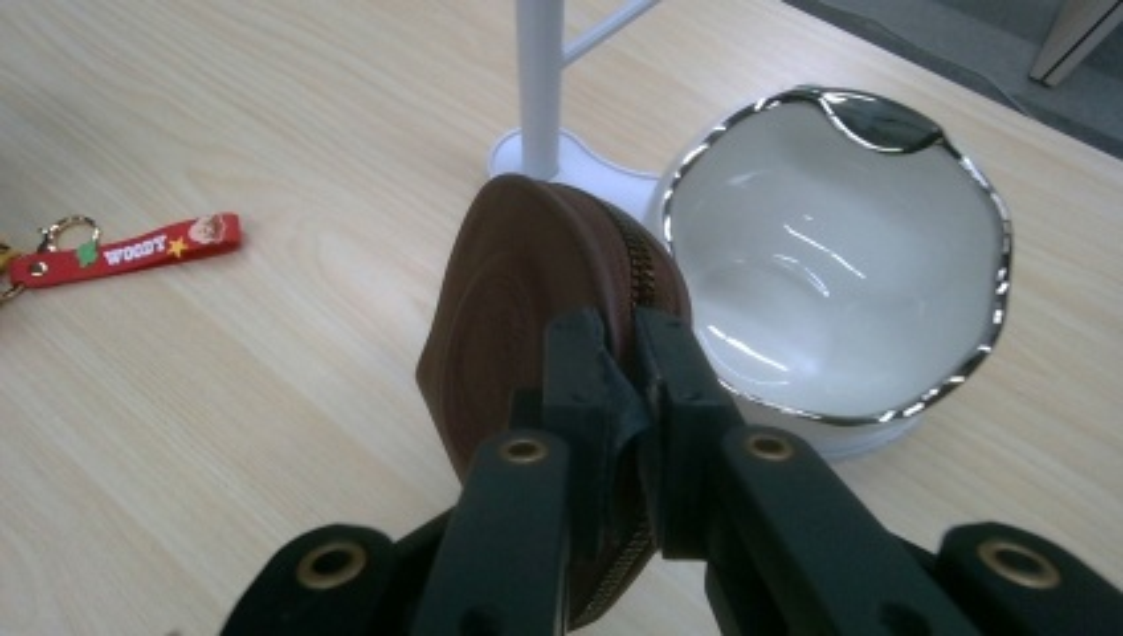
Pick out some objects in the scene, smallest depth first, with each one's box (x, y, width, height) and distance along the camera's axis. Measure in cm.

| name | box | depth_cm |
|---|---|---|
| white cup | [646, 87, 366, 371] | 25.5 |
| red strap keychain | [0, 212, 241, 90] | 28.9 |
| white stand | [490, 0, 169, 220] | 29.5 |

